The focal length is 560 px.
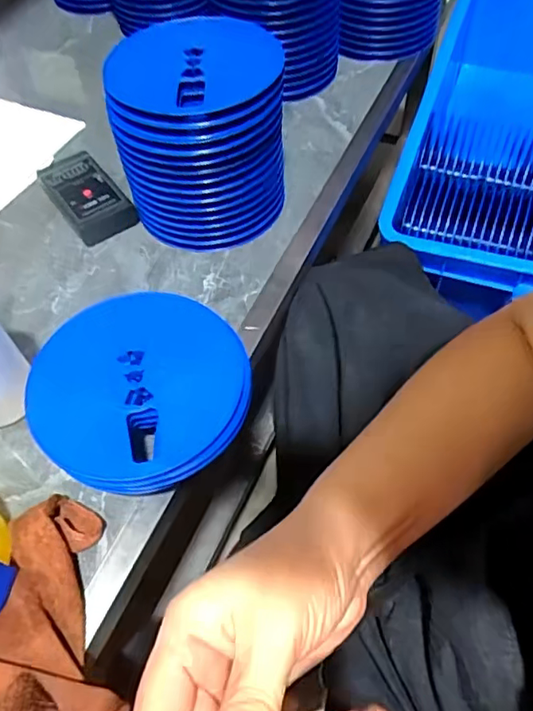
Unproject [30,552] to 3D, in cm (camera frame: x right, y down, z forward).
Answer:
(-18.1, 15.1, 43.1)

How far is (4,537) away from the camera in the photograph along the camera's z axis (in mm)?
446

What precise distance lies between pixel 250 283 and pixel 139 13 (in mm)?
630

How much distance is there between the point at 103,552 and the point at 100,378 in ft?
0.458

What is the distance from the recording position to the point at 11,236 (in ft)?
2.211

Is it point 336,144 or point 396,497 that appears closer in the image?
point 396,497

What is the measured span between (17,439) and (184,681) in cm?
35.7

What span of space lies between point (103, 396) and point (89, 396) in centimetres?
1.2

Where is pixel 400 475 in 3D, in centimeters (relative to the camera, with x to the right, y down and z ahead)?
(6.8, 6.1, 28.5)

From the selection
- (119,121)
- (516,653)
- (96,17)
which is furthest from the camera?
(96,17)

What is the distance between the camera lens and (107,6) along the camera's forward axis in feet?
3.229

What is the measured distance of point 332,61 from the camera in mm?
885

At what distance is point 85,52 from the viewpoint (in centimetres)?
102.3

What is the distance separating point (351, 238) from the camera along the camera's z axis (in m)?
1.213

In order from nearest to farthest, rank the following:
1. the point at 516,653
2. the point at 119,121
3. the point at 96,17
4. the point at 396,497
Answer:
the point at 396,497, the point at 516,653, the point at 119,121, the point at 96,17

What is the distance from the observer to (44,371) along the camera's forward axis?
45.8 centimetres

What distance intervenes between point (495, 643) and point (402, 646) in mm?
87

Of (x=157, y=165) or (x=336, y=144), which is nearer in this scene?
(x=157, y=165)

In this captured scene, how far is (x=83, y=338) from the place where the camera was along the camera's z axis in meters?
0.476

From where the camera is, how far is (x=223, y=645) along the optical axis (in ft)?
0.742

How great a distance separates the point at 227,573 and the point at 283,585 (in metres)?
0.025

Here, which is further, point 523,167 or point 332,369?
point 523,167

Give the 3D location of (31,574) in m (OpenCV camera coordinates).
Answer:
(-0.178, 0.166, 0.427)
